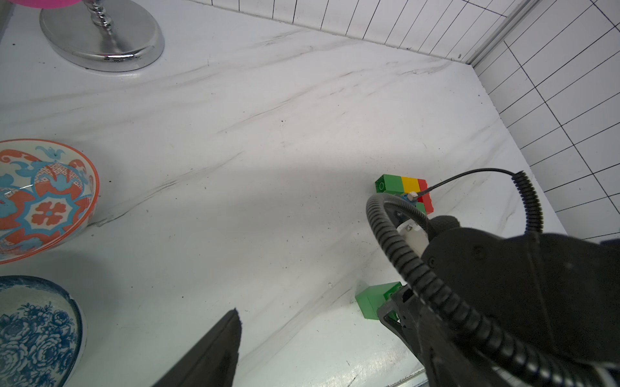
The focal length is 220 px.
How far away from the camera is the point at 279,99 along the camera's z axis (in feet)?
1.367

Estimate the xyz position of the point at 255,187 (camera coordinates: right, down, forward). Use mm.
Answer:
(-100, -10, 336)

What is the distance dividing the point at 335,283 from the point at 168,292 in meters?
0.213

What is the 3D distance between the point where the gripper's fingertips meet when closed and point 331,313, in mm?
235

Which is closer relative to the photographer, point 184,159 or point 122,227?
point 122,227

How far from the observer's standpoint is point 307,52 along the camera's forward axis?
1.625 ft

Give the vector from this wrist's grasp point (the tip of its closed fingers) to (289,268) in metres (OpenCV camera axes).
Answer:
(-0.044, 0.048, 0.214)

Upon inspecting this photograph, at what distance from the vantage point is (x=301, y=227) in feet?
1.108

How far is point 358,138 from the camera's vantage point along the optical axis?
1.469ft

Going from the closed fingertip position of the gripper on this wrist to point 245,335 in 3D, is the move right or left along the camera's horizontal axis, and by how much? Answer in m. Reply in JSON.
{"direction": "left", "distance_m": 0.091}

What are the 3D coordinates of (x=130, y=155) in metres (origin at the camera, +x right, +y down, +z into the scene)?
(-0.258, -0.050, 0.294)

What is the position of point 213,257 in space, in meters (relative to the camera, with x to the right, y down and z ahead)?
(-0.139, 0.076, 0.283)

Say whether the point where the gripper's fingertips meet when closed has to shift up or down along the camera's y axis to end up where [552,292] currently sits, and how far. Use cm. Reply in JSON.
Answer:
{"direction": "up", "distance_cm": 1.8}

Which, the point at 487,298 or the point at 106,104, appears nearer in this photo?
the point at 487,298

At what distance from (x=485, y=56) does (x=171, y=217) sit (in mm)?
975

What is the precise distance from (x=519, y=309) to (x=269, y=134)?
0.367 meters

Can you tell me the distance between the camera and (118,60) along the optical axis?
327 mm

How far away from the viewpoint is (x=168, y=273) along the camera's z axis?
10.27 inches

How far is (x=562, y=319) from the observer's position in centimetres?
7.4

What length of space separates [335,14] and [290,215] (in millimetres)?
478

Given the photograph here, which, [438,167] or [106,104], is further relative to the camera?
[438,167]

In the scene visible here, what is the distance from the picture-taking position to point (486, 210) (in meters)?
0.499

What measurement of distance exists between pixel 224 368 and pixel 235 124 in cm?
34.9

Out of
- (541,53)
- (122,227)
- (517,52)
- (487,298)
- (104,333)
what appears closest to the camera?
(487,298)

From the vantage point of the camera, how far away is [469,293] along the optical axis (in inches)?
4.04

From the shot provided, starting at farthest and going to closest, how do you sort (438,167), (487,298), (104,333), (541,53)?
1. (541,53)
2. (438,167)
3. (104,333)
4. (487,298)

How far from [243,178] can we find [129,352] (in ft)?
0.732
